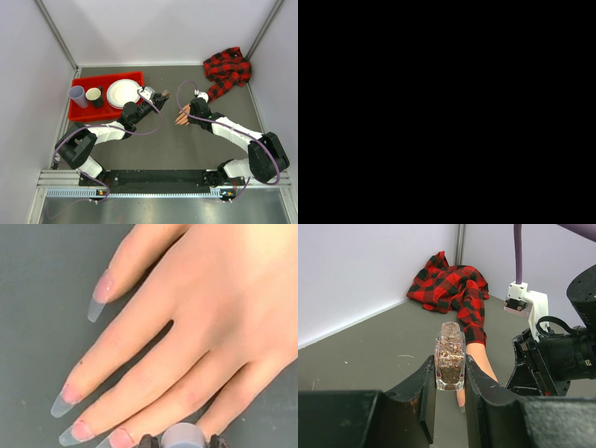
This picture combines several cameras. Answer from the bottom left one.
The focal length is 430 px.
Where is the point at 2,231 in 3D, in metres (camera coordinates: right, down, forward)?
(-0.071, -0.050, 0.228)

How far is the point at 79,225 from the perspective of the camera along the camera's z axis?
0.710ft

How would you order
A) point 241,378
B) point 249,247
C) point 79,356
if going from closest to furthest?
point 249,247 < point 241,378 < point 79,356

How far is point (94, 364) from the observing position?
198mm

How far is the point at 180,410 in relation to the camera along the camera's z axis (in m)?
0.19

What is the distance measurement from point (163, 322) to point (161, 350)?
1.1 centimetres

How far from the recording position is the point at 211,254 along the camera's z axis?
0.17 meters

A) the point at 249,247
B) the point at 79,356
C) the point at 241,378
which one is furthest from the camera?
the point at 79,356

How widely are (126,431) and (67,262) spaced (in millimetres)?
86

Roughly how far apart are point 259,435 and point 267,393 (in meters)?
0.02

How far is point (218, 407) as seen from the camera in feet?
0.61

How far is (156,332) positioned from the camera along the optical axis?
0.19 meters

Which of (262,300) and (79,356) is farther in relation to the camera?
(79,356)

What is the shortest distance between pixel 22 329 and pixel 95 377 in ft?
0.17

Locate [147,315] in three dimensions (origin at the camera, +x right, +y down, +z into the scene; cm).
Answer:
(0.0, -0.8, 18.1)

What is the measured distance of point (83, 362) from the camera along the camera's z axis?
202 millimetres

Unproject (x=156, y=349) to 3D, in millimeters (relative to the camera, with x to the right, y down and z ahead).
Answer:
(3, 6, 184)

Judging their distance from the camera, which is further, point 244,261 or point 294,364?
point 294,364

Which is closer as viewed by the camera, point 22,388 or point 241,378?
point 241,378

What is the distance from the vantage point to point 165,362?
7.15 inches

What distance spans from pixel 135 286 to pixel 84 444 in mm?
82

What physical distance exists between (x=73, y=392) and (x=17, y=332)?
4.5 cm

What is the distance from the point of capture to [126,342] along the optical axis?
188mm
